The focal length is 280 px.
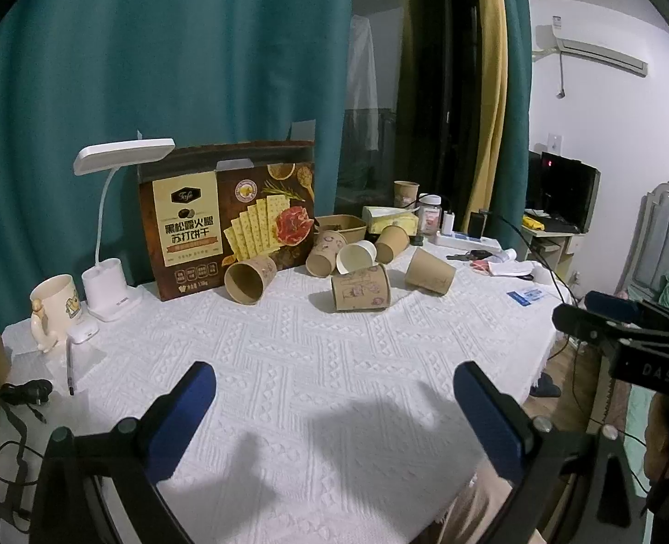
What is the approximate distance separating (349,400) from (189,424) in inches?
9.47

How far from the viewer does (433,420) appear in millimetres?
265

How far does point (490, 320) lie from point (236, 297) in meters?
0.440

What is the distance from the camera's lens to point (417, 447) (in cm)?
23.6

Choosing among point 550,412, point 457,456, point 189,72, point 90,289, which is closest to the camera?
point 457,456

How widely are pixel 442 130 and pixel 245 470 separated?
135.6cm

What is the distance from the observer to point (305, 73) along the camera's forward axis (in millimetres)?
505

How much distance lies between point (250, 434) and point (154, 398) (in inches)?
5.08

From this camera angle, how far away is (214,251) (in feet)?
1.545

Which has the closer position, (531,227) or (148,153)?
(148,153)

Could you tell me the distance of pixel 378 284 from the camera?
16.70 inches

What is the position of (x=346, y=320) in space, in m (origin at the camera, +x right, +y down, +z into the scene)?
(0.018, 0.074, 0.429)

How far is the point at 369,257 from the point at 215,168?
1.036 ft

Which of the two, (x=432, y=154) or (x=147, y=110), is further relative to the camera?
(x=432, y=154)

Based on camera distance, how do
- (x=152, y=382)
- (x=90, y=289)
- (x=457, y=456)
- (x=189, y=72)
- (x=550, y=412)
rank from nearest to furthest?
1. (x=457, y=456)
2. (x=152, y=382)
3. (x=90, y=289)
4. (x=189, y=72)
5. (x=550, y=412)

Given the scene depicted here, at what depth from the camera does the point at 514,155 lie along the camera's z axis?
0.948m

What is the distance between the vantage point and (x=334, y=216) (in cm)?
73.6

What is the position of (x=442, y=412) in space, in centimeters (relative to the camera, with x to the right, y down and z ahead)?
(12.2, 15.7, 27.6)

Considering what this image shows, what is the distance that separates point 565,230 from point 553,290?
42.32 inches

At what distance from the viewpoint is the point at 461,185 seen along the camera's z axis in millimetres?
1138

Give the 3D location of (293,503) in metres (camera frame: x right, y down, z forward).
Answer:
(-0.035, 0.195, 0.179)

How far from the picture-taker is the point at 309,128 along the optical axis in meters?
0.527

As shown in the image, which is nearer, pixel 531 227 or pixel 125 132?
pixel 125 132
